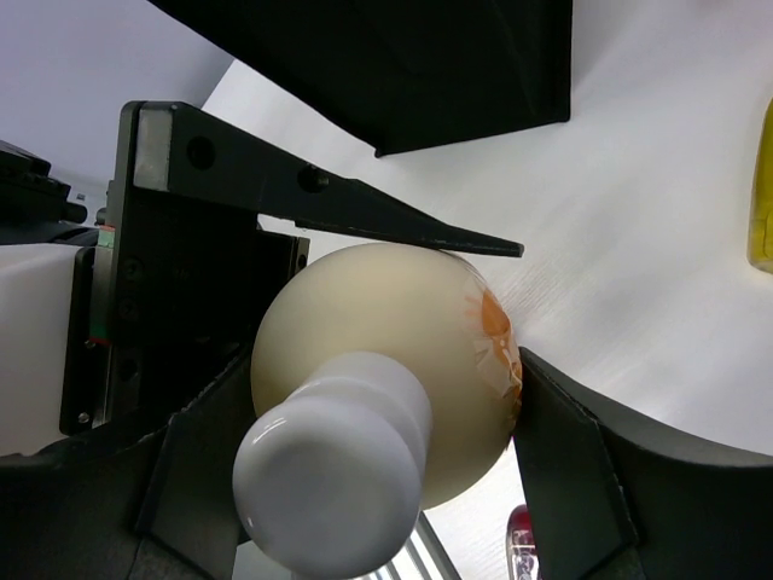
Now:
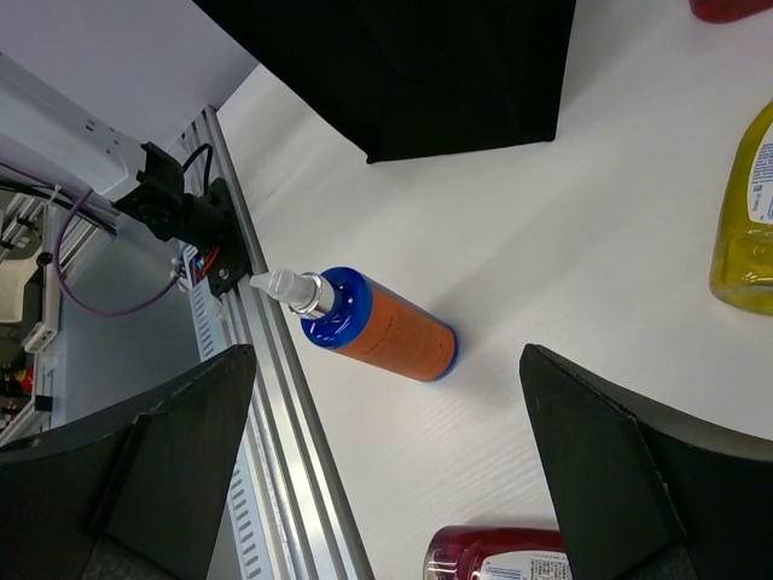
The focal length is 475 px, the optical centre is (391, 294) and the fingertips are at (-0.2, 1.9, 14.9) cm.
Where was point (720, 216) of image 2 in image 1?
[753, 189]
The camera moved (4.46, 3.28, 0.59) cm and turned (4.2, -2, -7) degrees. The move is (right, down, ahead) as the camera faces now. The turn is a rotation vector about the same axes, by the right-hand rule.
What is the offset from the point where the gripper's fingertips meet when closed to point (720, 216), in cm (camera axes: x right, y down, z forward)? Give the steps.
Same point in image 1: (753, 189)
Lens distortion: small
Without the rotation = (753, 189) rotated by (-4.2, 2, 7) degrees = (784, 269)
Parallax in x = 784 - 720 = 64 px
Pixels from centre = 784 - 391 = 393 px
Depth = (focal length × move right - pixels from centre × move ahead) / parallax = (475 × 4.46 - 393 × 0.59) / 64 = (2118.5 - 231.87) / 64 = 1886.63 / 64 = 29.5 cm
Right of the camera ≈ 20.8 cm
Down from the camera ≈ -4.9 cm
From the fingertips = (right, down, depth) - fingertips = (20.8, -4.9, 29.5) - (-0.2, 1.9, 14.9) = (21.0, -6.8, 14.6) cm
Between the fingers? no
